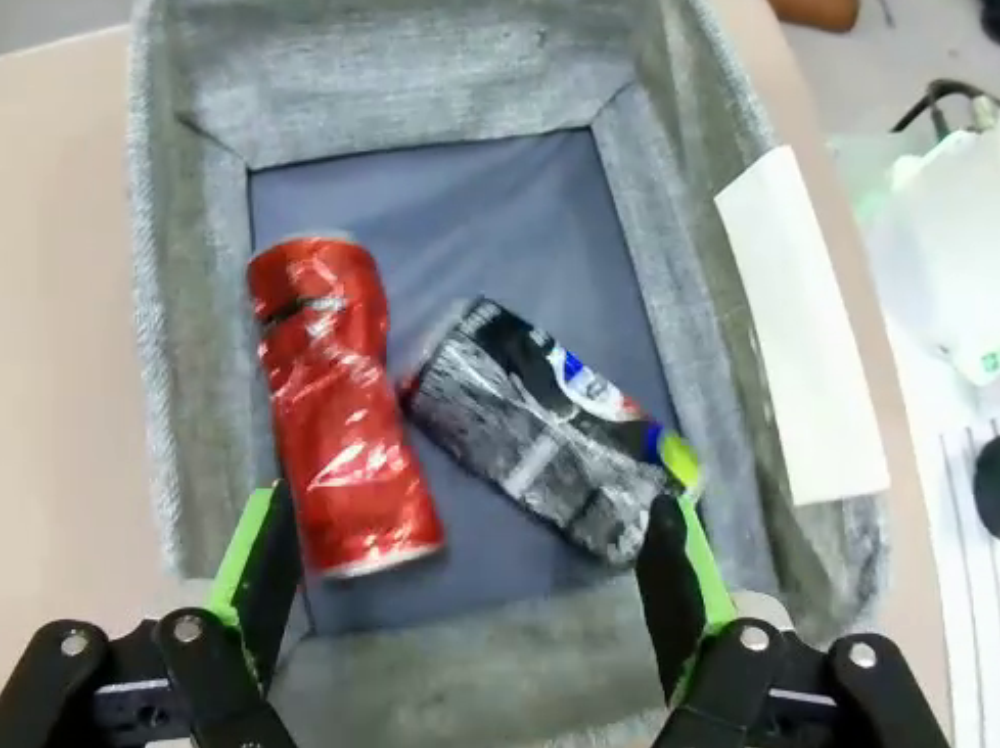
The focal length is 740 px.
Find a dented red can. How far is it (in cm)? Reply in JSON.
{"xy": [340, 434], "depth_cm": 25.1}
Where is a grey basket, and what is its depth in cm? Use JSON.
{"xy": [381, 56], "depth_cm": 30.5}
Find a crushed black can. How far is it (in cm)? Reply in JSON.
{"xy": [547, 426], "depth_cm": 25.4}
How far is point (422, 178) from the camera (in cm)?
33.1
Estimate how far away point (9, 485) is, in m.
0.294
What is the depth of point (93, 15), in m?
1.386
